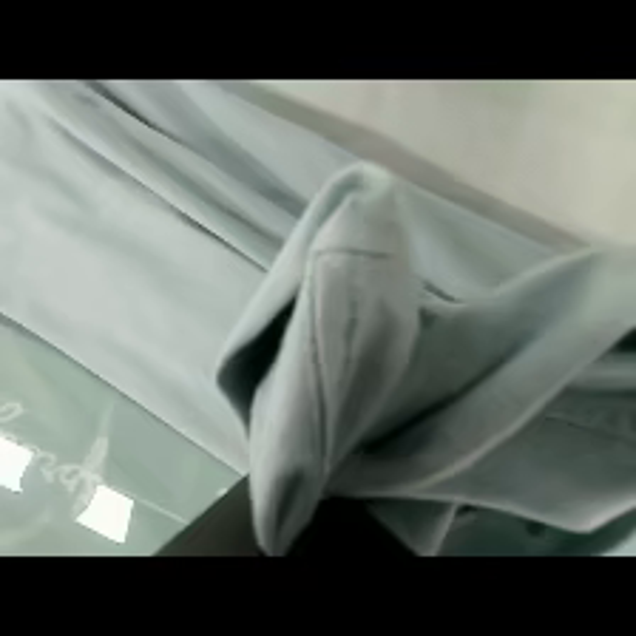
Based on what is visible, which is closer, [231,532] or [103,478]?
[231,532]

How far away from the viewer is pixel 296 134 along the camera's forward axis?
31.6cm

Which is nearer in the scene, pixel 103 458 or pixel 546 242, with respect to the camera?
pixel 546 242

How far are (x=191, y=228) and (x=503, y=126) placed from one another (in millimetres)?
164

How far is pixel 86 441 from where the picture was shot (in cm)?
40.3

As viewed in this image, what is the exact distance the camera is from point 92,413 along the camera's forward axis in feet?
1.308

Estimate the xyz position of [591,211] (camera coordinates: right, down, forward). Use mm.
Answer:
(134, -61, 277)

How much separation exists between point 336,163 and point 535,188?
9.0 cm

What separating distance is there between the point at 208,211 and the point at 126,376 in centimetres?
11.2

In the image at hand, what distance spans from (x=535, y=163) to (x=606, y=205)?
0.034m

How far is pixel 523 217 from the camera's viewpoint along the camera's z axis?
0.940 ft

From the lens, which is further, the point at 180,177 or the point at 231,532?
the point at 180,177

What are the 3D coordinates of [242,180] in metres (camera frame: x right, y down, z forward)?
(-0.017, -0.090, 0.335)

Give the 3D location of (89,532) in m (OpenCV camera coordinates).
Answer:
(-0.117, 0.112, 0.410)

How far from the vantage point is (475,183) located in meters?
0.290

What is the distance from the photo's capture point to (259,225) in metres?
0.335

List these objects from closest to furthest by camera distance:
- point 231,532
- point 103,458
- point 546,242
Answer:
point 231,532, point 546,242, point 103,458

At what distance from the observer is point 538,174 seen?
11.08 inches

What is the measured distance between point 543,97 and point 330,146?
9.4 cm

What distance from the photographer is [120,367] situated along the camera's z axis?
0.387 meters

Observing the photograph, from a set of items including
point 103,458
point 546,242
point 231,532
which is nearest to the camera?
point 231,532

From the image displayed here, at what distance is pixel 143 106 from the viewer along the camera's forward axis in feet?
1.131

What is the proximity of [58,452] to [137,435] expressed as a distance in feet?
0.201
